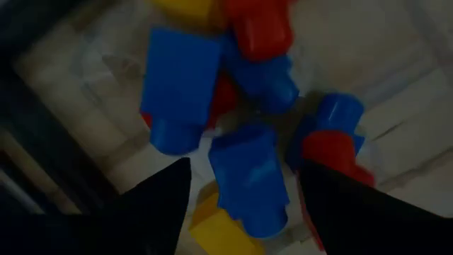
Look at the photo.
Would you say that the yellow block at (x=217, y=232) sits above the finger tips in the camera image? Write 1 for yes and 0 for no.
0.

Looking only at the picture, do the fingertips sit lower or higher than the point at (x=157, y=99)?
The fingertips are lower in the picture.

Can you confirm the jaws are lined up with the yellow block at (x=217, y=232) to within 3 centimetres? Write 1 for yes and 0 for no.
0

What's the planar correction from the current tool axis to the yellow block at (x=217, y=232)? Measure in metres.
To line the gripper up with the yellow block at (x=217, y=232) in its own frame, it should move 0.018 metres left and 0.066 metres down.

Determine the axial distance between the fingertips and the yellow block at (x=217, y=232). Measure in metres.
Measured along the approach axis, the fingertips are short of the yellow block at (x=217, y=232) by 0.029 metres.

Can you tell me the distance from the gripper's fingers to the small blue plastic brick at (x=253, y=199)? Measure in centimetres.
The distance from the fingertips to the small blue plastic brick at (x=253, y=199) is 1.7 centimetres.

